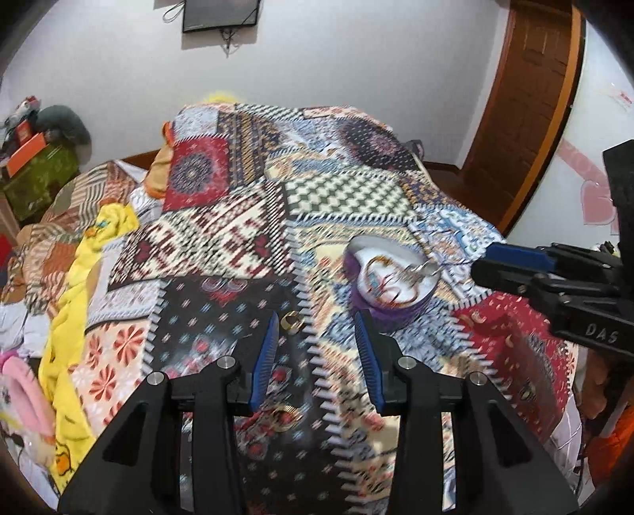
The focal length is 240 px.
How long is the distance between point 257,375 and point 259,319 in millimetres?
136

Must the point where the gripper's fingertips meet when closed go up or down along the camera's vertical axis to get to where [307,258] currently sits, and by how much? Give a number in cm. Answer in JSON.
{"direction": "up", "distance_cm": 3.1}

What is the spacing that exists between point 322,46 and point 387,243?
1418mm

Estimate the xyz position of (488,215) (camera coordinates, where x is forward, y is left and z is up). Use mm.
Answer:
(1644, -1419, 328)

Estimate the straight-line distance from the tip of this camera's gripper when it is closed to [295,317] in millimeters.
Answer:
92

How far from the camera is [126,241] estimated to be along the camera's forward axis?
0.806 feet

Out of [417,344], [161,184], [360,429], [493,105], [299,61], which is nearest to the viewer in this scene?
[360,429]

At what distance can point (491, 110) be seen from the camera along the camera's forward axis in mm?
1370

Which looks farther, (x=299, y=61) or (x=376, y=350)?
(x=299, y=61)

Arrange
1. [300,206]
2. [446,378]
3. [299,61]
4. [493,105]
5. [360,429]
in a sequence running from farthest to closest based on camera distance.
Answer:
1. [493,105]
2. [299,61]
3. [300,206]
4. [360,429]
5. [446,378]

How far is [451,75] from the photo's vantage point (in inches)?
49.69

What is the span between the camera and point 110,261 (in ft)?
0.734

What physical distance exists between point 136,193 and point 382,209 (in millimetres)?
634

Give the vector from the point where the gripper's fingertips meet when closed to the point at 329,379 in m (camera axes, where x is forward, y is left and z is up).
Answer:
(0.042, -0.009, -0.062)

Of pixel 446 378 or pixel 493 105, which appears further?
pixel 493 105

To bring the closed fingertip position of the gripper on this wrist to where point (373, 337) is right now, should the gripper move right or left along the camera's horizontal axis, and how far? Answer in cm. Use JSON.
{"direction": "right", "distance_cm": 2.3}

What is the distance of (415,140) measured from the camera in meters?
1.537

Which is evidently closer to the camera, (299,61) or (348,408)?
(348,408)

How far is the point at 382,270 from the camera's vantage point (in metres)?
0.225

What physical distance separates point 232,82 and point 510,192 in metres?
2.055

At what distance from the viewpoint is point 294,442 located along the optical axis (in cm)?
13.9

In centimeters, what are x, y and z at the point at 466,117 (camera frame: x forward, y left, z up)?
(159.2, -131.2, 121.3)

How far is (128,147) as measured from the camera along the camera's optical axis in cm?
105.2

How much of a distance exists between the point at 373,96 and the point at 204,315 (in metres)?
1.675

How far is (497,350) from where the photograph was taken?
0.169 meters

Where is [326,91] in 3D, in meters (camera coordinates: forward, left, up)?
(1.258, -0.055, 1.008)

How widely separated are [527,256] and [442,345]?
10.9cm
